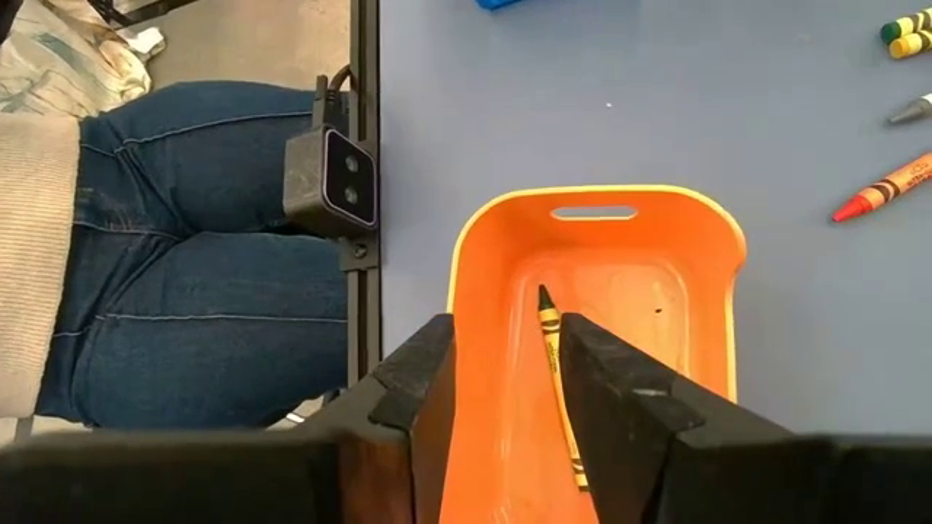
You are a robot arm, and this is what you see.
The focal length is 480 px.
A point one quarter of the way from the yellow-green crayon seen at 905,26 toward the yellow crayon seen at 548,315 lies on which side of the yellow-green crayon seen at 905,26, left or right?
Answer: left
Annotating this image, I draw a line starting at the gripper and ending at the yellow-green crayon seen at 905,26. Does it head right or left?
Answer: right
